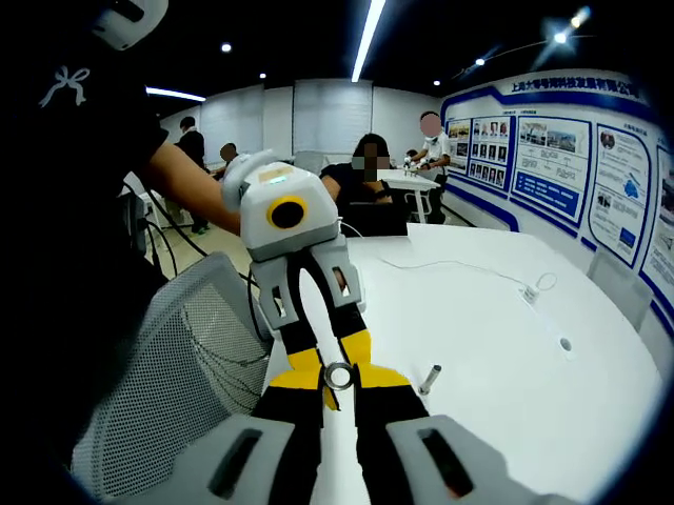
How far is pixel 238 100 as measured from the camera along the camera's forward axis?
3.60 m

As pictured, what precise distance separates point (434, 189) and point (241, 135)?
4.17m

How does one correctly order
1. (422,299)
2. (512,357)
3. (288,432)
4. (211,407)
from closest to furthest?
(288,432)
(211,407)
(512,357)
(422,299)

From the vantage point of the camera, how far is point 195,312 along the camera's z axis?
0.24 m

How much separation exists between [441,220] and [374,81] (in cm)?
345.6

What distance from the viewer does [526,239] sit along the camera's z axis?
79.7 centimetres

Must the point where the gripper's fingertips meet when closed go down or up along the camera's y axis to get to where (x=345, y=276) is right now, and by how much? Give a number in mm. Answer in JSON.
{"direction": "up", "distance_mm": 50}

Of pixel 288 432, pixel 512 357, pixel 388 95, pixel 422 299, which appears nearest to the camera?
pixel 288 432

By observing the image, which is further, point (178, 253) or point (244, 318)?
point (178, 253)

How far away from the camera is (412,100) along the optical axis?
12.098 ft

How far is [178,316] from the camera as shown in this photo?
0.21 meters

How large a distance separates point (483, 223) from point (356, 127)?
3113 millimetres

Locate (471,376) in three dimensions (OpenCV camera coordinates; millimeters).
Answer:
(199, 176, 262)

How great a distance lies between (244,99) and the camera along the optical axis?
3605 millimetres

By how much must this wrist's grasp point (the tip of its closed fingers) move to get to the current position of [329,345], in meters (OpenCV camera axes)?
(-0.023, 0.072, 0.206)

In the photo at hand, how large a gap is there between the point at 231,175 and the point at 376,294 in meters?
0.37

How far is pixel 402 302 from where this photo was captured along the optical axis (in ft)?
1.41

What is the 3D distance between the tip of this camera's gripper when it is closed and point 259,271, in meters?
0.10

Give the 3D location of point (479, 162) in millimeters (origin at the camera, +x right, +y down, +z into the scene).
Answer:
(2192, -1556, 2754)

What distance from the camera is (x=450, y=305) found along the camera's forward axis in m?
0.41

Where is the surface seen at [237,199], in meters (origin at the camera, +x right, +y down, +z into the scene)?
(-0.080, -0.048, 0.154)

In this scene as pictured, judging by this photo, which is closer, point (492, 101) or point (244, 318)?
point (244, 318)

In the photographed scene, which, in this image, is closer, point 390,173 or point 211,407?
point 211,407

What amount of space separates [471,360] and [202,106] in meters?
6.17

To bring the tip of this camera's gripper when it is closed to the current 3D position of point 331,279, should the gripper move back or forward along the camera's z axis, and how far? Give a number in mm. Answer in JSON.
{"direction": "forward", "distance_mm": 45}

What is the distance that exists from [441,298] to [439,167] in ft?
8.14

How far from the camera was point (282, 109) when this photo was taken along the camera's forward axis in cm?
378.4
